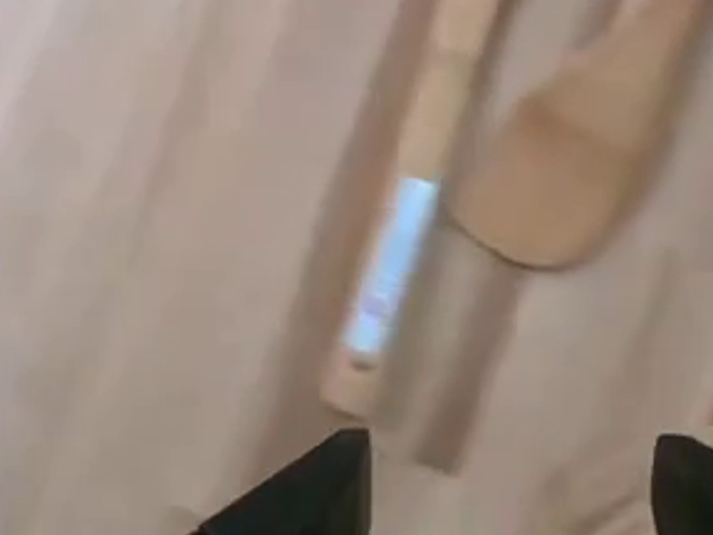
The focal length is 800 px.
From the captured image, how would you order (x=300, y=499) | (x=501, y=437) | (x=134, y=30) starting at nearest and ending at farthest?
(x=300, y=499) < (x=501, y=437) < (x=134, y=30)

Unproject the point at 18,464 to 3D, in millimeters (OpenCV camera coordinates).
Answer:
(-133, 79, 326)

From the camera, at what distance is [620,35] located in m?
0.339

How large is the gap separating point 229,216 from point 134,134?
0.171 feet

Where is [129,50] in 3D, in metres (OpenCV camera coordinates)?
(-0.092, -0.089, 0.353)

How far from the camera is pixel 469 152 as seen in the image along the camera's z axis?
334 mm

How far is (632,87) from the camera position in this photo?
333 mm

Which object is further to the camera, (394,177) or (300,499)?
(394,177)

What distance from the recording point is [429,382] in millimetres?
319

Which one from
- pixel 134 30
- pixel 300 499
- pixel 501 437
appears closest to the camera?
pixel 300 499

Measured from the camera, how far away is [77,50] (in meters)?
0.355

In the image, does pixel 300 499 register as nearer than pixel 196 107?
Yes

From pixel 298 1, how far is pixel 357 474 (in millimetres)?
294

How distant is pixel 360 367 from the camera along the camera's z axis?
1.056 ft

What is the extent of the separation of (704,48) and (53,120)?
0.273 m

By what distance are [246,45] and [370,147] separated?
0.067m

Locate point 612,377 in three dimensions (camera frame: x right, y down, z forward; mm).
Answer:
(104, 44, 314)

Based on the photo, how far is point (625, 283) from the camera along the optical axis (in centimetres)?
32.0

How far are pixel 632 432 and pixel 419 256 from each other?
0.367 ft

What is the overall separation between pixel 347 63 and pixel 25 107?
0.133 meters

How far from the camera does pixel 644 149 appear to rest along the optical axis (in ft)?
1.077

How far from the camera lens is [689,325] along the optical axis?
31.5 centimetres
